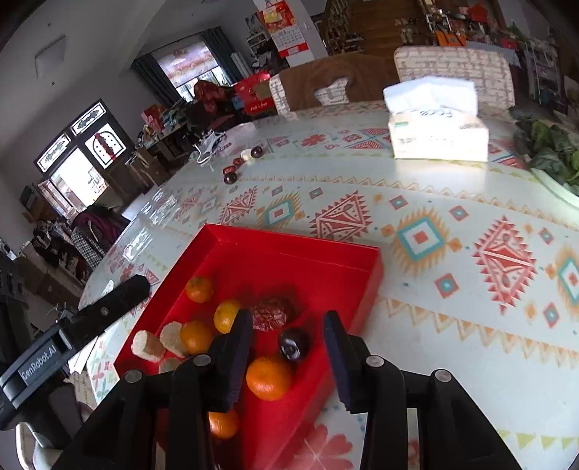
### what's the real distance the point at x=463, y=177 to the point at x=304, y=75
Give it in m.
approx. 0.740 m

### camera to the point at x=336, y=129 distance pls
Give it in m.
approx. 0.441 m

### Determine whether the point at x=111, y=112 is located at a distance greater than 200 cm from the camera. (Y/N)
Y

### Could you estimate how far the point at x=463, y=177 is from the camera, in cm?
approx. 22.6 cm

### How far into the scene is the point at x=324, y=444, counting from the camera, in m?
approx. 0.113 m

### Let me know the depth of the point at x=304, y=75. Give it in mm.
approx. 727 mm

